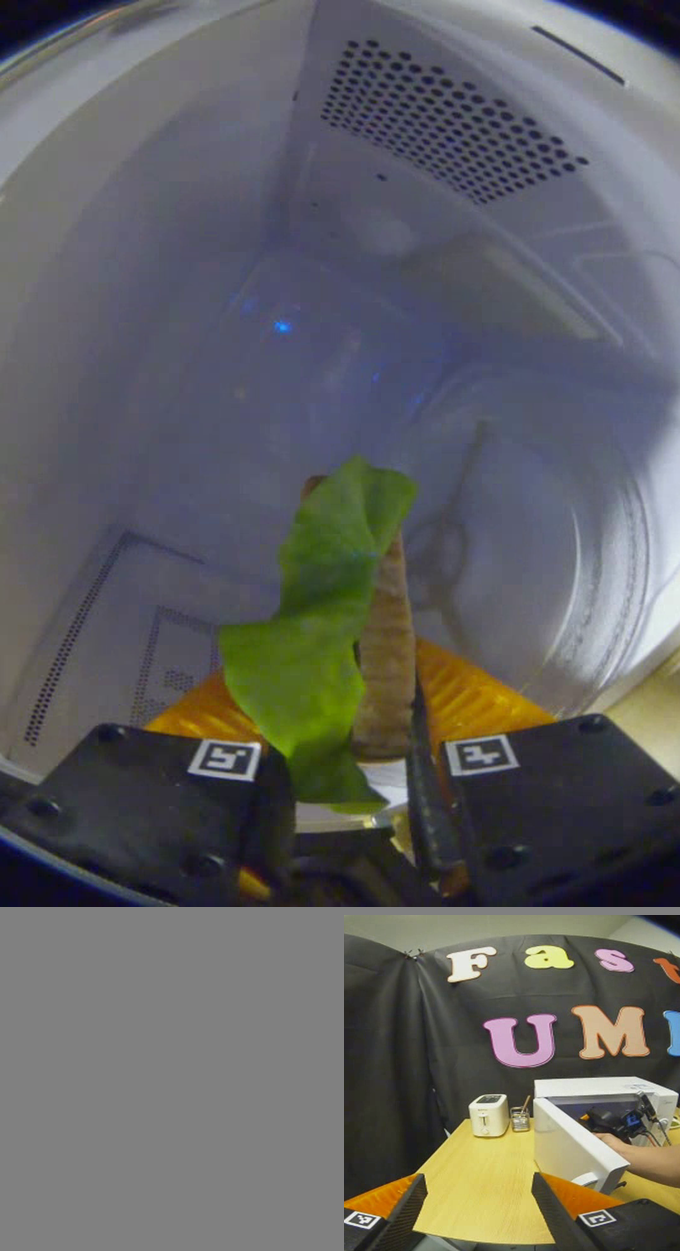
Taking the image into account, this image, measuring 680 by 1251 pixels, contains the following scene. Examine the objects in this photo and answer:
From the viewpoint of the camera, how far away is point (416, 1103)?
0.896 meters

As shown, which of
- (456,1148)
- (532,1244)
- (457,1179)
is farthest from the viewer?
(456,1148)

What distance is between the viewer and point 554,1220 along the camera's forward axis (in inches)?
3.55

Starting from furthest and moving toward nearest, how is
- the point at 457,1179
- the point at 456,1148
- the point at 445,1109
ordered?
the point at 445,1109 → the point at 456,1148 → the point at 457,1179

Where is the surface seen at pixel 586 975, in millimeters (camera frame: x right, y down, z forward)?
(369, -573, 810)

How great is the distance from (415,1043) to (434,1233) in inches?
34.84

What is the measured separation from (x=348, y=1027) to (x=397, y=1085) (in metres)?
0.359

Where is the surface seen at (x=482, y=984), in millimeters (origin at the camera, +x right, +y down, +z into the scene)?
(-117, -525, 860)

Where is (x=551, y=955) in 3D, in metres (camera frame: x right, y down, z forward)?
(0.221, -0.709, 0.819)

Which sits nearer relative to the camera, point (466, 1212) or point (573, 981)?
point (466, 1212)

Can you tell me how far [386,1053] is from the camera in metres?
0.730

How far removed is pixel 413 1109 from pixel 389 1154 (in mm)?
267

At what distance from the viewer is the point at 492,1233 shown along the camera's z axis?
306mm

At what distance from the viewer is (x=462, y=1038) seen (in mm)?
924

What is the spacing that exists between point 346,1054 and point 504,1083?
68.1cm

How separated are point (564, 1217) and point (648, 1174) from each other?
12.77 inches

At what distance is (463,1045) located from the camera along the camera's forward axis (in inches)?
36.67

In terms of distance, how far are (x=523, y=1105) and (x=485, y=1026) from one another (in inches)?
17.52

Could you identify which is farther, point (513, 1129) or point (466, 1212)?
point (513, 1129)

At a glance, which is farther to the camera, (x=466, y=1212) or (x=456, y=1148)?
(x=456, y=1148)

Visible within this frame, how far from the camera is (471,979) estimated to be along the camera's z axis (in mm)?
859

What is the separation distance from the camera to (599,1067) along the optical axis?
862 millimetres

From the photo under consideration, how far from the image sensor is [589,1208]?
87mm
